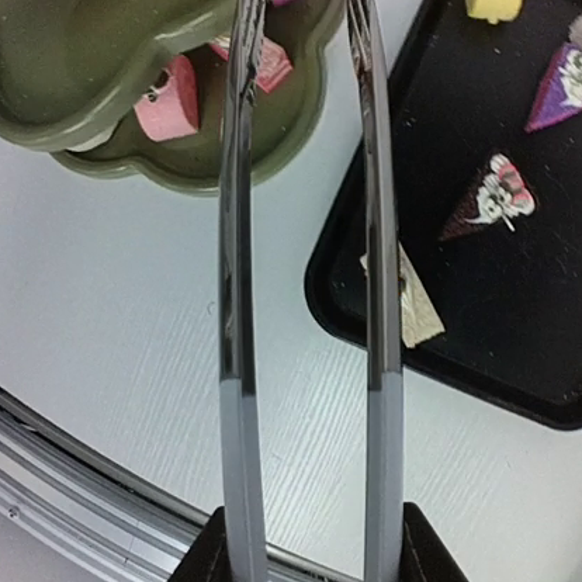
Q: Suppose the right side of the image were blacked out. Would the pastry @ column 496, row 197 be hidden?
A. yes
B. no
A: A
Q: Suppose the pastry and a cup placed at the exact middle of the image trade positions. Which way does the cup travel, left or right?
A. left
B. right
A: B
